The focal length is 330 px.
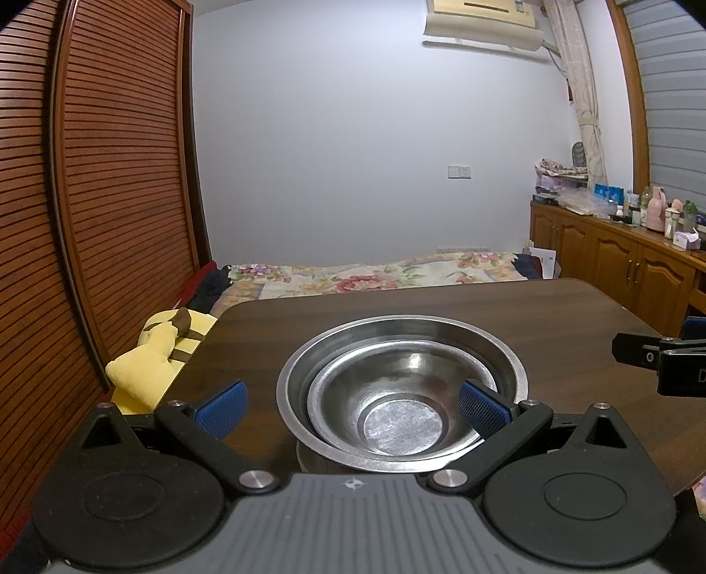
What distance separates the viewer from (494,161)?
2.046 m

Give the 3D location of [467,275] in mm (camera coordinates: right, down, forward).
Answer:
(476, -143, 1384)

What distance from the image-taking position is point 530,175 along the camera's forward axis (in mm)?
2069

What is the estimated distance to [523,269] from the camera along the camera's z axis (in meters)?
1.390

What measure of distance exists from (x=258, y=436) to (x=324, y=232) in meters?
2.085

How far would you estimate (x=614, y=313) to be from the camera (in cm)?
42.0

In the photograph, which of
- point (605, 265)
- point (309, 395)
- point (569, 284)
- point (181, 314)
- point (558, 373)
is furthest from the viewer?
point (605, 265)

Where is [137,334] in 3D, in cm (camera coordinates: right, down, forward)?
(-70.0, 8.3, 87.1)

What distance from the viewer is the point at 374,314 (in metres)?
0.483

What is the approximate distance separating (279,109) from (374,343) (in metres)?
2.181

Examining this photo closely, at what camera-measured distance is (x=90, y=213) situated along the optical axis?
638 millimetres

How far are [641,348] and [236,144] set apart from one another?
7.885ft

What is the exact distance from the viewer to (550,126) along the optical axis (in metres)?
1.902

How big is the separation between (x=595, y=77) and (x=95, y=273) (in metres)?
2.856

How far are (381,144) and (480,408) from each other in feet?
7.248

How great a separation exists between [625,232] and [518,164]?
1.100m

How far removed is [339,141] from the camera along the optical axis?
200.2 centimetres

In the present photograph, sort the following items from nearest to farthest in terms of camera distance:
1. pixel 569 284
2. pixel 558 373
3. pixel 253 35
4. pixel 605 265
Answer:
pixel 558 373 → pixel 569 284 → pixel 605 265 → pixel 253 35

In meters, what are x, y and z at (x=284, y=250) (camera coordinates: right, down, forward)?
(-0.526, -0.412, 2.294)

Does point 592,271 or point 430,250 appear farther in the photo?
point 430,250

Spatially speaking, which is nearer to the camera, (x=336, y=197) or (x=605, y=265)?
(x=605, y=265)

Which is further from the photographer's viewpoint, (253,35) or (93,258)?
(253,35)

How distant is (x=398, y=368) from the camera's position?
28.1 centimetres
